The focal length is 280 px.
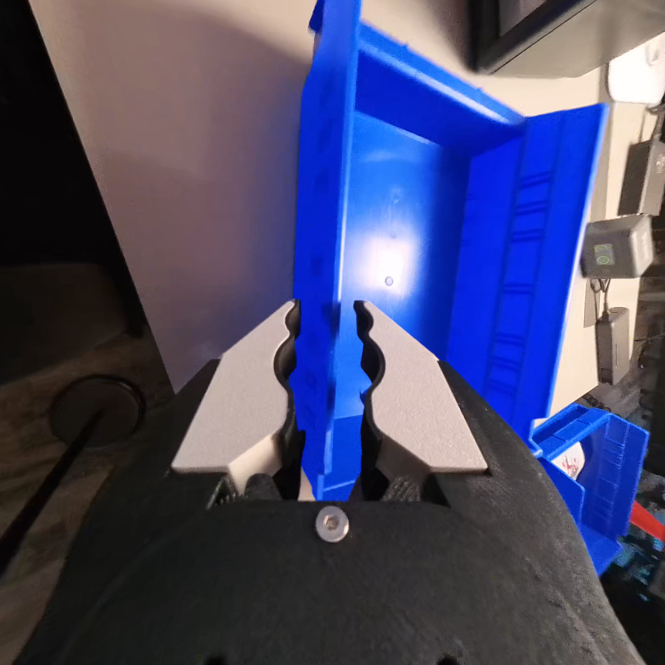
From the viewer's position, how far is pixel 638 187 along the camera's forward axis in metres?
0.415

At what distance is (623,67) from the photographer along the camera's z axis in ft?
1.230

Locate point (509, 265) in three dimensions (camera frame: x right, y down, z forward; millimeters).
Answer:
(163, -62, 257)

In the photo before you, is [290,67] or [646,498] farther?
[646,498]

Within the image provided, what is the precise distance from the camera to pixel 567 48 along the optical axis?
25.0 cm

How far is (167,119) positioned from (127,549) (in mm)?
223

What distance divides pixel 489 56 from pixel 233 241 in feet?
0.936

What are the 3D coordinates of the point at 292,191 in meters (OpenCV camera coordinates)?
(-0.031, -0.109, 0.215)

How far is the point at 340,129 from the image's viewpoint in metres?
0.132

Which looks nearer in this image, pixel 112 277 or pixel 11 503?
pixel 112 277

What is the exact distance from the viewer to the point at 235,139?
19.3cm

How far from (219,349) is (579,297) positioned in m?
0.517

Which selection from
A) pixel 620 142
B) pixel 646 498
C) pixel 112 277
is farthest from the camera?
pixel 646 498

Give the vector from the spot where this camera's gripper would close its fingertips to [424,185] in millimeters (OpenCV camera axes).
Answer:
(87, -123, 108)

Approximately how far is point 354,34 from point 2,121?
0.229 m

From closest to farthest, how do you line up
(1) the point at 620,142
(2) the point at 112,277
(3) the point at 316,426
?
(3) the point at 316,426
(2) the point at 112,277
(1) the point at 620,142

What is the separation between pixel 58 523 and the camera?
858 mm

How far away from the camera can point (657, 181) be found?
1.394ft

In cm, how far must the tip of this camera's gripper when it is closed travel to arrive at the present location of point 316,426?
6.9

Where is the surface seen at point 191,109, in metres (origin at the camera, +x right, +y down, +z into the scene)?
(-0.090, -0.143, 0.179)

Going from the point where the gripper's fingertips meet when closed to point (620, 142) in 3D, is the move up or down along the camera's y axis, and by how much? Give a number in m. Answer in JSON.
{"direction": "up", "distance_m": 0.264}

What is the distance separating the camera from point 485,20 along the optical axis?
0.807ft

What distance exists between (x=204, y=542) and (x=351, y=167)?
24.8 centimetres

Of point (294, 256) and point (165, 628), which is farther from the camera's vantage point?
point (294, 256)

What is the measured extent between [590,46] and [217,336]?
420mm

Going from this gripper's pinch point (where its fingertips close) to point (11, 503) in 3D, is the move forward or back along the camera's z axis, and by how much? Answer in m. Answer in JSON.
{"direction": "forward", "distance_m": 0.635}

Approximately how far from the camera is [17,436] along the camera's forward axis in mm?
768
